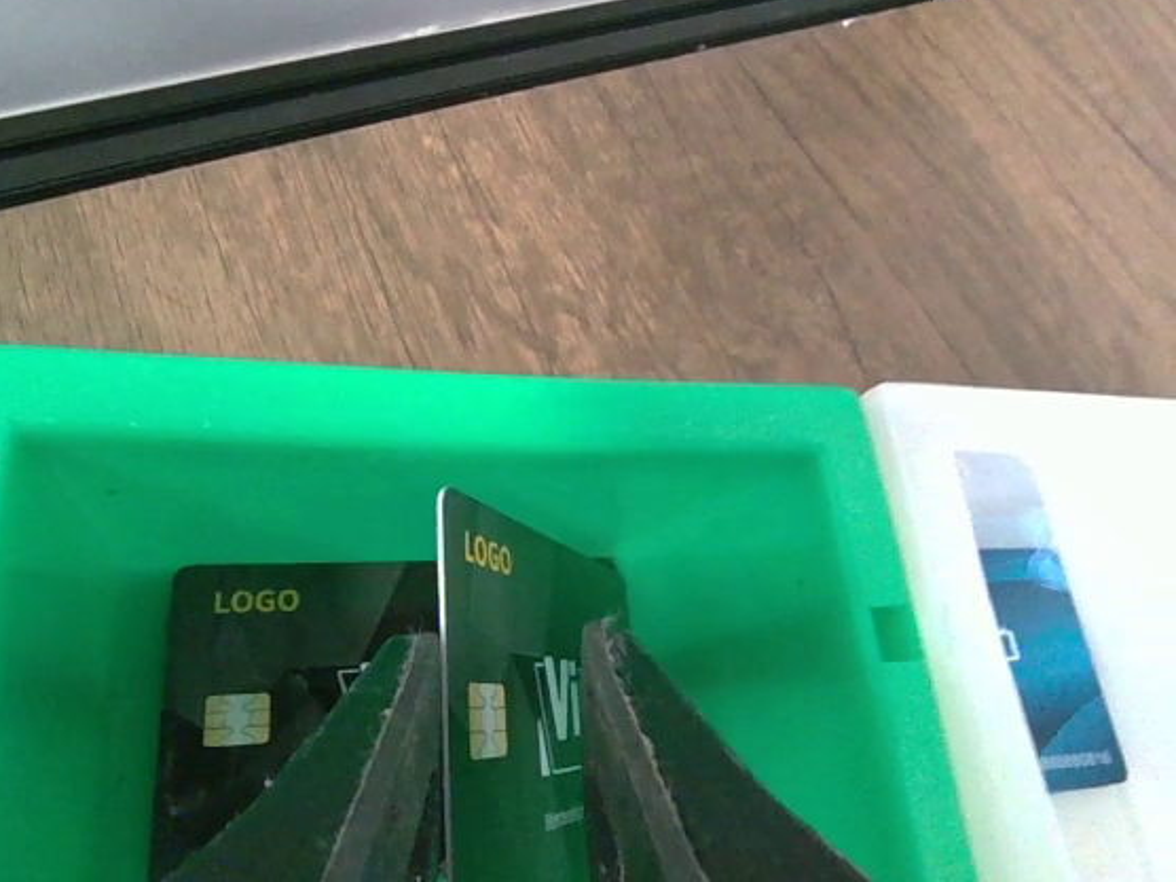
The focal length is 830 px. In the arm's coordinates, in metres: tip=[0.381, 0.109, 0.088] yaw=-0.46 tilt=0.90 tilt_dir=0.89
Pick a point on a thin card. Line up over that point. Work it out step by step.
Thin card: pixel (521, 595)
Going straight down, the gripper lands at: (494, 689)
Gap right in the image: about 0.008 m
Gap up in the image: about 0.014 m
Image right, in the arm's axes = (cos(yaw), sin(yaw)) = (cos(-0.46), sin(-0.46)) = (0.896, -0.444)
Image up, in the arm's axes = (-sin(yaw), cos(yaw)) = (0.444, 0.896)
Move = gap right * image right + gap up * image up = 0.008 * (0.896, -0.444) + 0.014 * (0.444, 0.896) = (0.013, 0.009) m
Goal = tip + move = (0.381, 0.109) + (0.013, 0.009) = (0.394, 0.118) m
Length of the move = sqrt(0.013^2 + 0.009^2) = 0.016 m
Already lined up (within 0.02 m)? 0.016 < 0.02, so yes
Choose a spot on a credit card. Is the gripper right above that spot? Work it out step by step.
Credit card: pixel (271, 639)
Going straight down, the gripper lands at: (494, 689)
Gap right in the image: about -0.027 m
Gap up in the image: about 0.012 m
Image right, in the arm's axes = (cos(yaw), sin(yaw)) = (cos(-0.46), sin(-0.46)) = (0.896, -0.444)
Image up, in the arm's axes = (-sin(yaw), cos(yaw)) = (0.444, 0.896)
Move = gap right * image right + gap up * image up = -0.027 * (0.896, -0.444) + 0.012 * (0.444, 0.896) = (-0.019, 0.023) m
Goal = tip + move = (0.381, 0.109) + (-0.019, 0.023) = (0.362, 0.132) m
Length of the move = sqrt((-0.019)^2 + 0.023^2) = 0.030 m
Lined up (within 0.02 m)? 0.030 >= 0.02, so no
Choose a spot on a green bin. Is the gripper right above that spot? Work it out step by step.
Green bin: pixel (64, 474)
Going straight down, the gripper lands at: (494, 689)
Gap right in the image: about -0.054 m
Gap up in the image: about 0.023 m
Image right, in the arm's axes = (cos(yaw), sin(yaw)) = (cos(-0.46), sin(-0.46)) = (0.896, -0.444)
Image up, in the arm's axes = (-sin(yaw), cos(yaw)) = (0.444, 0.896)
Move = gap right * image right + gap up * image up = -0.054 * (0.896, -0.444) + 0.023 * (0.444, 0.896) = (-0.038, 0.045) m
Goal = tip + move = (0.381, 0.109) + (-0.038, 0.045) = (0.343, 0.154) m
Length of the move = sqrt((-0.038)^2 + 0.045^2) = 0.059 m
Lined up (within 0.02 m)? 0.059 >= 0.02, so no
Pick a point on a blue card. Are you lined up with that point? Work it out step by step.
Blue card: pixel (1045, 650)
Going straight down, the gripper lands at: (494, 689)
Gap right in the image: about 0.150 m
Gap up in the image: about 0.014 m
Image right, in the arm's axes = (cos(yaw), sin(yaw)) = (cos(-0.46), sin(-0.46)) = (0.896, -0.444)
Image up, in the arm's axes = (-sin(yaw), cos(yaw)) = (0.444, 0.896)
Move = gap right * image right + gap up * image up = 0.150 * (0.896, -0.444) + 0.014 * (0.444, 0.896) = (0.141, -0.054) m
Goal = tip + move = (0.381, 0.109) + (0.141, -0.054) = (0.522, 0.055) m
Length of the move = sqrt(0.141^2 + (-0.054)^2) = 0.151 m
Lined up (within 0.02 m)? 0.151 >= 0.02, so no
